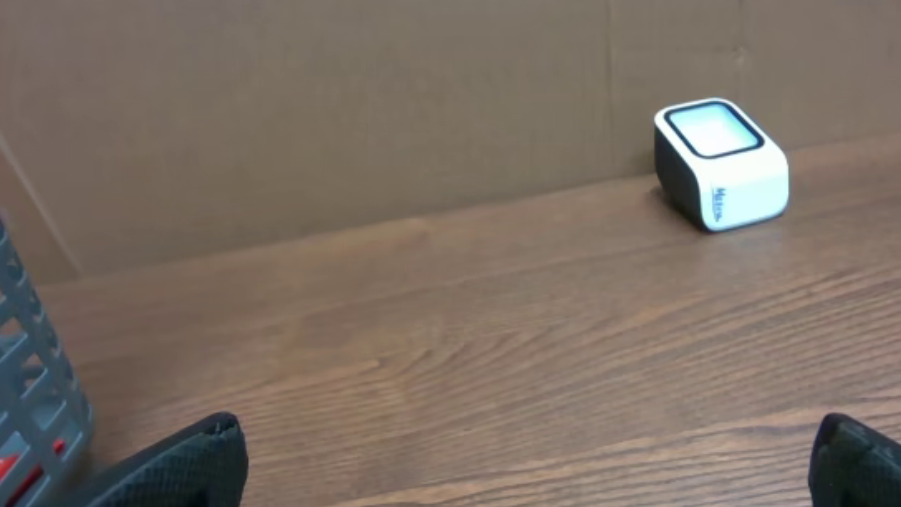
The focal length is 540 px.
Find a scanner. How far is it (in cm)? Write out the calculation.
Location: (719, 164)
Edge pixels: (657, 178), (780, 149)
Size in pixels = √((780 - 657)² + (178 - 149)²) = 126 px
True size ≈ 11.7 cm
Depth = focal length · true size / size in pixels = 540 · 11.7 / 126 = 50.1 cm
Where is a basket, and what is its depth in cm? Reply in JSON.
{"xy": [17, 370], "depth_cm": 23.6}
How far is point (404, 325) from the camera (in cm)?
43.7
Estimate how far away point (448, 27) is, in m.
0.545
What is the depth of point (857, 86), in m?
0.623
